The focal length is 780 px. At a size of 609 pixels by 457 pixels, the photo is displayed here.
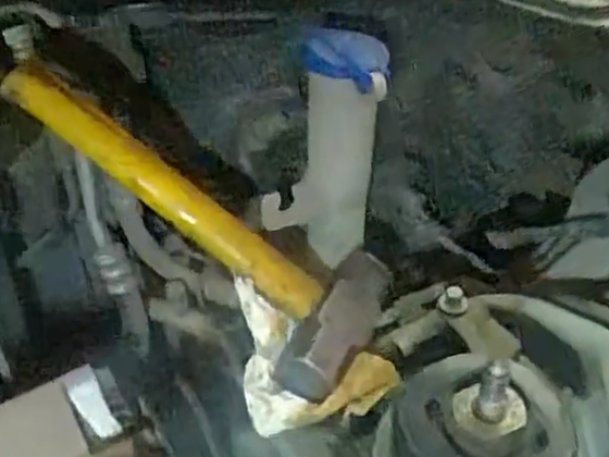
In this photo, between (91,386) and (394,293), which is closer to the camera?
(91,386)

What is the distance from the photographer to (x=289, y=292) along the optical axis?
0.504 meters

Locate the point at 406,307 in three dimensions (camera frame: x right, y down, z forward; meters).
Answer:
(0.070, 0.054, 0.539)

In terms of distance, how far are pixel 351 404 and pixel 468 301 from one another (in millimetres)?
95

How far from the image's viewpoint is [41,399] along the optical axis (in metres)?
0.485

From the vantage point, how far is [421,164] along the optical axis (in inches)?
21.63

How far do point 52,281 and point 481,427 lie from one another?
49.5cm

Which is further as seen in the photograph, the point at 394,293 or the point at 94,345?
the point at 94,345

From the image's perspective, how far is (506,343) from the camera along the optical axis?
0.459 metres

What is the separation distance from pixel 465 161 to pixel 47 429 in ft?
1.065

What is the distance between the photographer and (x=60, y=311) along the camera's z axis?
75.2 centimetres

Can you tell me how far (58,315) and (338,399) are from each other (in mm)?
378

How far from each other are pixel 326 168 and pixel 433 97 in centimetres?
8.5

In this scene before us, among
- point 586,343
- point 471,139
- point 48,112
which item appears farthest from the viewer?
point 471,139

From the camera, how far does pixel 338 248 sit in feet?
1.858

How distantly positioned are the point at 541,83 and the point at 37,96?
12.41 inches

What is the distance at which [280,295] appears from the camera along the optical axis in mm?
502

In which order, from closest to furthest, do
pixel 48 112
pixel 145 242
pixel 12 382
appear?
1. pixel 48 112
2. pixel 145 242
3. pixel 12 382

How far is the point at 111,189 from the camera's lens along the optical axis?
575mm

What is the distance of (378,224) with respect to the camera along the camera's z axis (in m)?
0.567

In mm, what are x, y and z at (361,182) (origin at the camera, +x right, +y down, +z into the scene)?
(39, -32, 535)

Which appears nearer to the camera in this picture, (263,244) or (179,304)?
(263,244)

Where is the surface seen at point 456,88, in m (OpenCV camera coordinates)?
(0.099, -0.091, 0.511)
